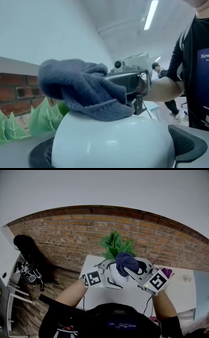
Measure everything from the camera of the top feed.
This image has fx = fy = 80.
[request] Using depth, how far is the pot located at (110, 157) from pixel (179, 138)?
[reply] 0.06 m
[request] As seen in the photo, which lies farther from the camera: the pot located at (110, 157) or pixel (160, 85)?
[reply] pixel (160, 85)
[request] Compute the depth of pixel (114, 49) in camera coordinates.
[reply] 3.32 m
